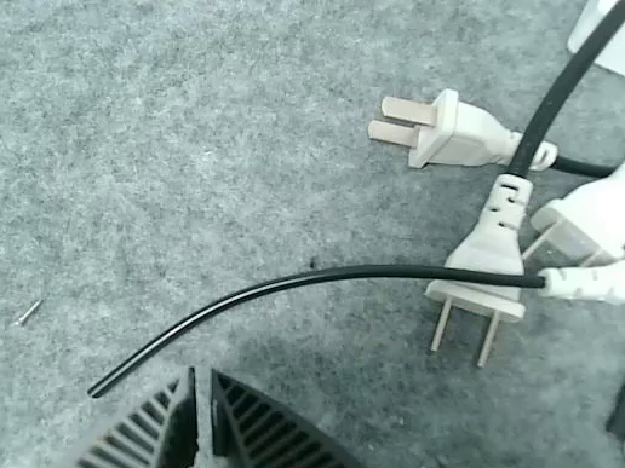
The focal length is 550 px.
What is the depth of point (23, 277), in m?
0.169
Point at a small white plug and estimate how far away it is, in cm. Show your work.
Location: (448, 132)
Edge pixels: (368, 131), (502, 126)
Apparent span = √((502 - 368)² + (131 - 126)²) = 134 px
True span ≈ 3.8 cm
Depth = focal length · true span / apparent span = 550 · 3.8 / 134 = 15.6 cm
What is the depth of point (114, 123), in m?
0.182
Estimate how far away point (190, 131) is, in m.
0.179
